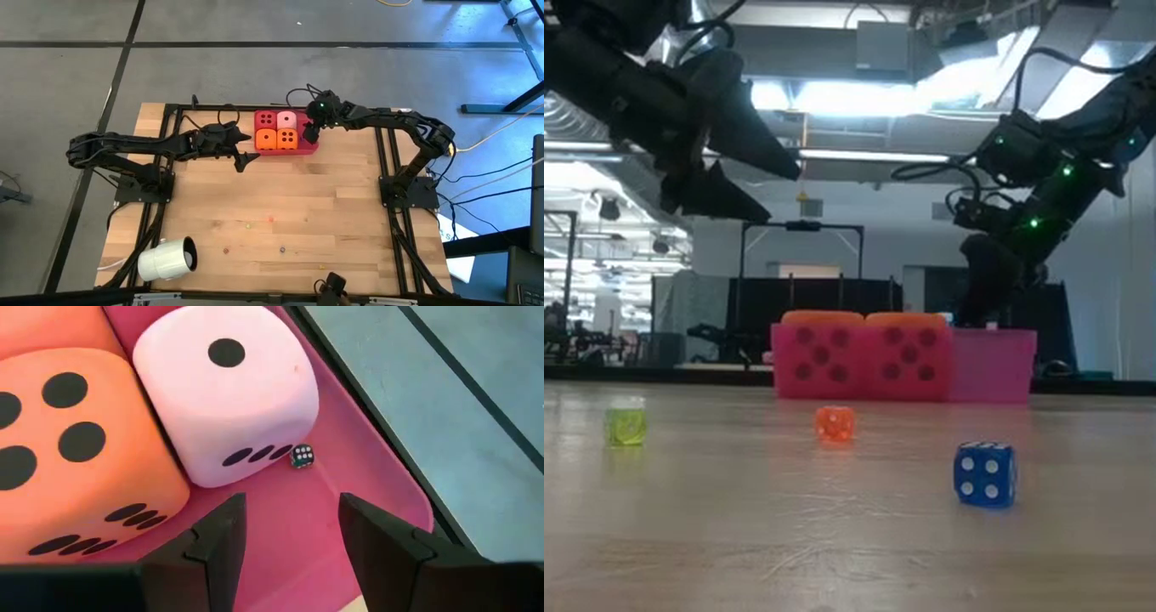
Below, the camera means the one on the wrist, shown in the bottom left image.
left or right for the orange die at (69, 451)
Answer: left
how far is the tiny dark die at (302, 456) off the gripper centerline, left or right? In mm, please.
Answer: right: 11 mm
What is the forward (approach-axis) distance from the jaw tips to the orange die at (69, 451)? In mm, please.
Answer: 9 mm
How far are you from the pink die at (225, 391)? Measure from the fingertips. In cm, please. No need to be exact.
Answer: 6 cm
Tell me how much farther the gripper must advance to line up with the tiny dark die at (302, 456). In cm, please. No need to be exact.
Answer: 9 cm
